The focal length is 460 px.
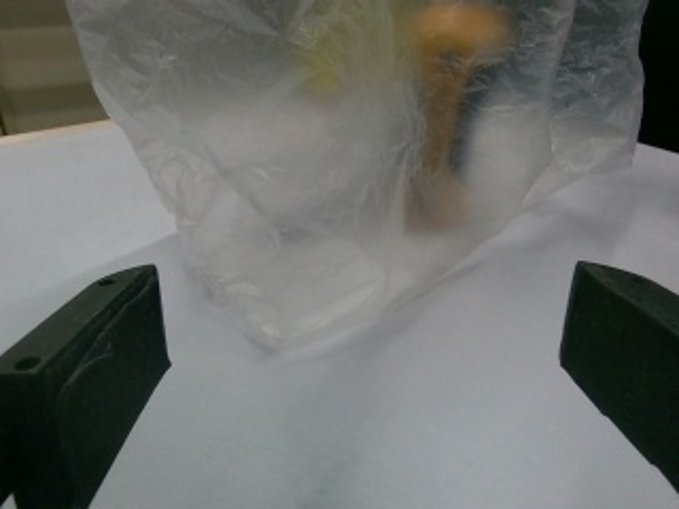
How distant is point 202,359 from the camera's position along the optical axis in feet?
0.685

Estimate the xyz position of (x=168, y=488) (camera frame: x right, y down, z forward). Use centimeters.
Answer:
(-6.0, 8.3, 15.9)

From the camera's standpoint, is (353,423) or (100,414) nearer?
(100,414)

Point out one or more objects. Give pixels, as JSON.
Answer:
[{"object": "bag", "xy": [346, 160]}]

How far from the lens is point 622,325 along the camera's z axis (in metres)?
0.082

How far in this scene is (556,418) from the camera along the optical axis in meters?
0.200

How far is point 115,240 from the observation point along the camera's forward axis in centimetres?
27.7

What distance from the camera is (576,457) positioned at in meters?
0.186

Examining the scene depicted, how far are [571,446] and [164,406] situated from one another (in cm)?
16.7

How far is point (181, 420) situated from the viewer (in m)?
0.181

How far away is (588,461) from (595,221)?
21.5 cm

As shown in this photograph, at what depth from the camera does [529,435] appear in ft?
0.630

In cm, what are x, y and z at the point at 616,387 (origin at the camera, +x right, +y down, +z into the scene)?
(4.9, 2.4, 8.3)

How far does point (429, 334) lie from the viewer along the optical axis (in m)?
0.236

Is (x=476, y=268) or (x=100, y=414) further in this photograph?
(x=476, y=268)

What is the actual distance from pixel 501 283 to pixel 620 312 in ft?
0.657

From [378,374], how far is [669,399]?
0.481ft

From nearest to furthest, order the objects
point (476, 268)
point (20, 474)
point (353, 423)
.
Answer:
point (20, 474)
point (353, 423)
point (476, 268)
